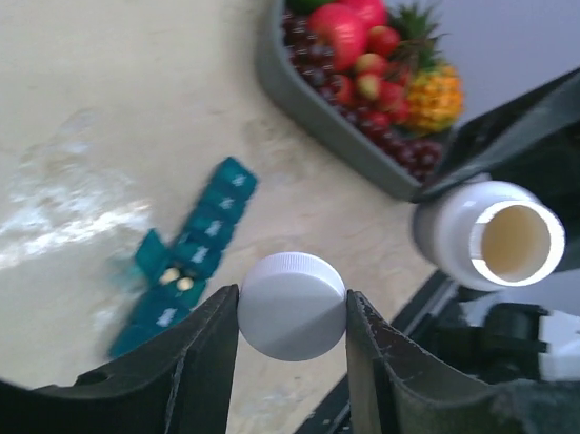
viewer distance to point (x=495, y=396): 0.031 meters
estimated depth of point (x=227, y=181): 0.378 meters
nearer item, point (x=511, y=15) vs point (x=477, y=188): point (x=477, y=188)
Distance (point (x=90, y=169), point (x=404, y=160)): 0.373 meters
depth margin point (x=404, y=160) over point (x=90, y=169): 0.211 meters
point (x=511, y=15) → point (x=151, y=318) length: 0.661 meters
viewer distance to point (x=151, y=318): 0.302 meters
